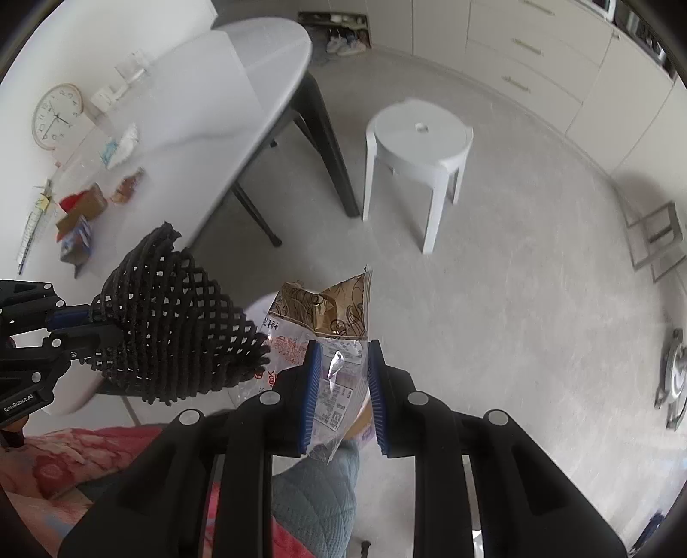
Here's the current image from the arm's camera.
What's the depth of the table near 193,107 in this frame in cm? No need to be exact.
About 30 centimeters from the camera.

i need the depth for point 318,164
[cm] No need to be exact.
114 centimeters or so.

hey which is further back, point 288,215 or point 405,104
I'd go with point 288,215.

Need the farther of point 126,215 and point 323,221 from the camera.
I'd go with point 323,221.

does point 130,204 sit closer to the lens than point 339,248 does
yes

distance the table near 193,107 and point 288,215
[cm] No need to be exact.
About 78 centimeters apart.

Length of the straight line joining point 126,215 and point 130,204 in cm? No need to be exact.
Best guess: 2 centimeters.

